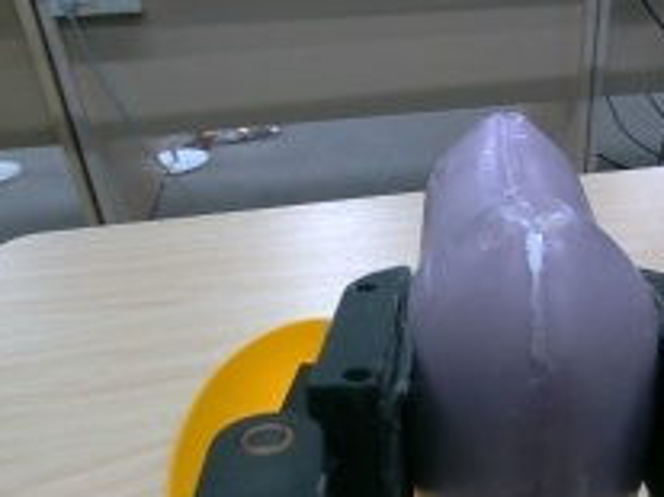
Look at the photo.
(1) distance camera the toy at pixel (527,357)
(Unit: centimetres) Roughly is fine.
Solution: 7cm
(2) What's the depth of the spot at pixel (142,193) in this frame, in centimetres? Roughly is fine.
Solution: 239cm
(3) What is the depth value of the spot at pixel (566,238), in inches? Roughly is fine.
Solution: 3in
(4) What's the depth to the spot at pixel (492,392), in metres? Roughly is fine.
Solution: 0.07m
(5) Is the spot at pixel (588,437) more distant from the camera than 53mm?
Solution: yep
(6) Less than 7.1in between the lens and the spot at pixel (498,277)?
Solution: yep
